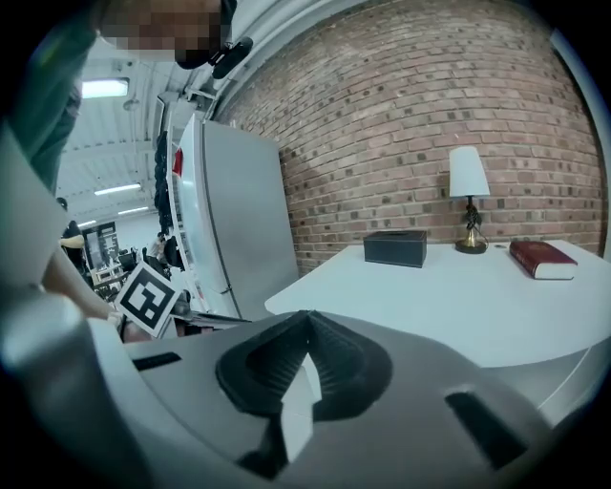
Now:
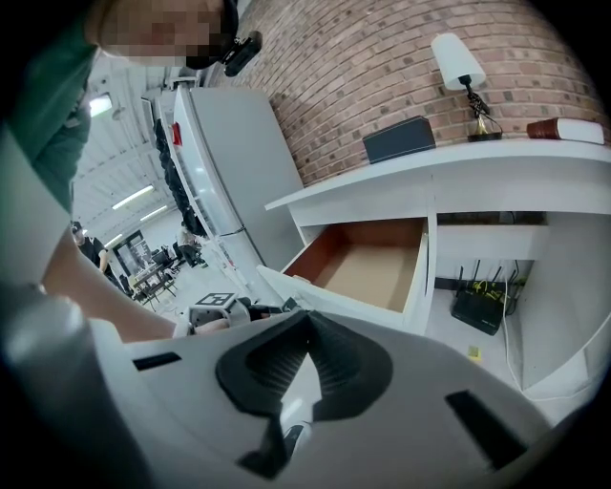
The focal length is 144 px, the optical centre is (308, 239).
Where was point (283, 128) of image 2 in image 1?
[285, 184]
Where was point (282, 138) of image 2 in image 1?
[282, 193]
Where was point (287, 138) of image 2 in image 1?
[288, 196]
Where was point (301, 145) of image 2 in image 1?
[299, 207]
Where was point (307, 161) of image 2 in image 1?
[302, 224]
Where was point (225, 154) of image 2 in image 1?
[225, 207]
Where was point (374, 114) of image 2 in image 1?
[376, 201]
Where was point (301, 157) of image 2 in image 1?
[297, 217]
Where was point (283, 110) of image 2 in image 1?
[289, 167]
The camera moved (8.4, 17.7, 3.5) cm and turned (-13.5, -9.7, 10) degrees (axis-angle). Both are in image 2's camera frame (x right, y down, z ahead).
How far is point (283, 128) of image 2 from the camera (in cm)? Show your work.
Match in image 1: (285, 184)
Lens distortion: too large to triangulate
Depth ≈ 84.7 cm
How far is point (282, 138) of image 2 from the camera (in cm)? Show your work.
Match in image 1: (282, 193)
Lens distortion: too large to triangulate
Depth ≈ 79.5 cm
